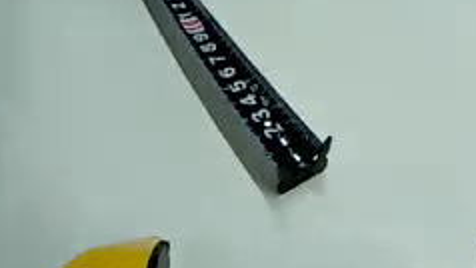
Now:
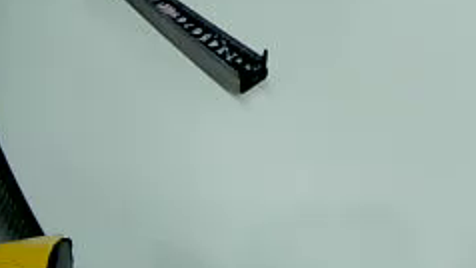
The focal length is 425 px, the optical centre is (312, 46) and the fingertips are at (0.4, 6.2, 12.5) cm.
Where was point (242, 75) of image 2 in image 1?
[283, 170]
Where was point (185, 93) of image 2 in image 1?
[198, 162]
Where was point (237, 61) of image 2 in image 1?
[280, 140]
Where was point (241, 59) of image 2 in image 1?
[287, 138]
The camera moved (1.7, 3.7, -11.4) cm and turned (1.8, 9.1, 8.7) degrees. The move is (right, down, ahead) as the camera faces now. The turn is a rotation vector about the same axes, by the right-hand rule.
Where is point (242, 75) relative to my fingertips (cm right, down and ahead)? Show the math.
Match in image 1: (283, 170)
Lens distortion: small
With the camera's turn undone = (283, 170) rotated by (-1.8, -9.1, -8.7) degrees = (234, 196)
Parallax in y = 196 - 75 = 121 px
Pixels from centre = 196 - 46 = 150 px
Depth = (focal length * move down - pixels from centre * move ahead) / parallax = (425 * 3.7 - 150 * (-11.4)) / 121 = (1572.5 - (-1710)) / 121 = 3282.5 / 121 = 27.1 cm
Right of the camera = (x - centre x) * depth / focal length = (242 - 312) * 27.1 / 425 = -4.5 cm
Down from the camera = (y - centre y) * depth / focal length = (75 - 46) * 27.1 / 425 = 1.8 cm
From the fingertips = (right, down, depth) - fingertips = (-4.5, 1.8, 27.1) - (0.4, 6.2, 12.5) = (-4.9, -4.4, 14.6) cm
Between the fingers? no
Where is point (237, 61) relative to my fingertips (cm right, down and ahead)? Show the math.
Match in image 1: (280, 140)
Lens distortion: small
With the camera's turn undone = (280, 140) rotated by (-1.8, -9.1, -8.7) degrees = (227, 165)
Parallax in y = 165 - 61 = 104 px
Pixels from centre = 165 - 46 = 119 px
Depth = (focal length * move down - pixels from centre * move ahead) / parallax = (425 * 3.7 - 119 * (-11.4)) / 104 = (1572.5 - (-1356.6)) / 104 = 2929.1 / 104 = 28.2 cm
Right of the camera = (x - centre x) * depth / focal length = (237 - 312) * 28.2 / 425 = -5.0 cm
Down from the camera = (y - centre y) * depth / focal length = (61 - 46) * 28.2 / 425 = 1.0 cm
From the fingertips = (right, down, depth) - fingertips = (-5.0, 1.0, 28.2) - (0.4, 6.2, 12.5) = (-5.4, -5.2, 15.7) cm
Between the fingers? no
